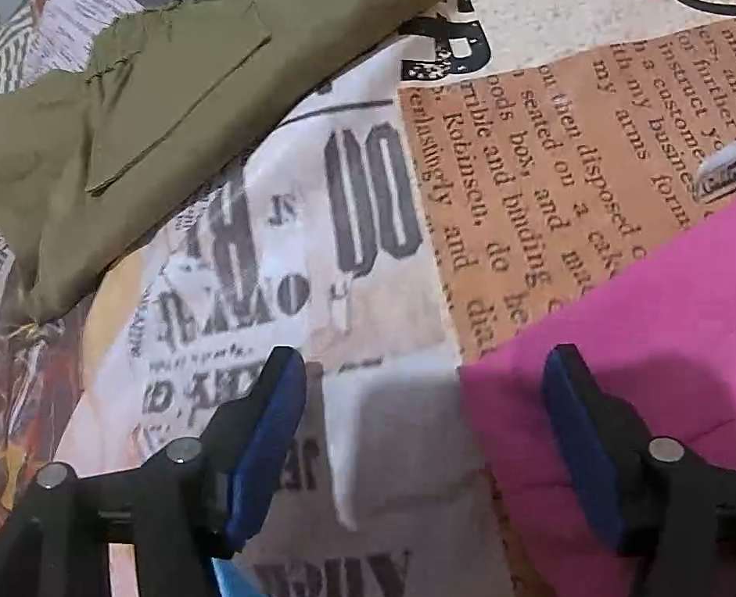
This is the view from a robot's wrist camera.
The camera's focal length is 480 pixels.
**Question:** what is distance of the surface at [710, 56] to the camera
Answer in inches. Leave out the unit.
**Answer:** 5.6

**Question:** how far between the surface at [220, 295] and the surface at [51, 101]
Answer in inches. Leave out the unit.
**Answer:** 9.6

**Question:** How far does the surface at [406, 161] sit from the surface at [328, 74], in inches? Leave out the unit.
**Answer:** 1.8

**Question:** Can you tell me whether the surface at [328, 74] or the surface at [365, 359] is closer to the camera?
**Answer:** surface at [365, 359]

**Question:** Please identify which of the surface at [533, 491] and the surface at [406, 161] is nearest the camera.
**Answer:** surface at [533, 491]

